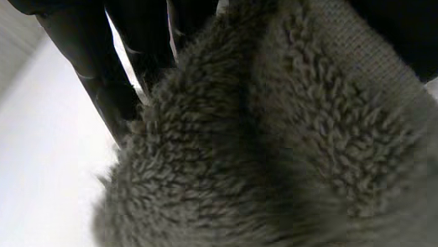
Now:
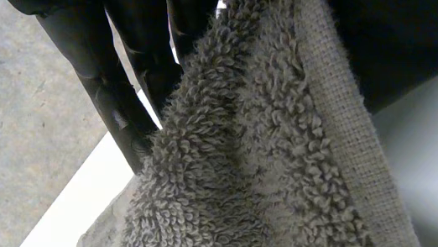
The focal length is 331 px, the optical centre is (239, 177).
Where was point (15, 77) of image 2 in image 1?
out of view
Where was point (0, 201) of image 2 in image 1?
out of view
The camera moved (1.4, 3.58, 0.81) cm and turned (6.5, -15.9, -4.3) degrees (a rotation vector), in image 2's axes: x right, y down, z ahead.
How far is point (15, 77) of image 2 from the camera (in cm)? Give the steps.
Match in image 1: out of view, so can't triangulate
Estimated depth ~ 58.8 cm
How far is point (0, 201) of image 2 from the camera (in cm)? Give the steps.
Match in image 1: out of view, so can't triangulate
Estimated depth ~ 61.0 cm
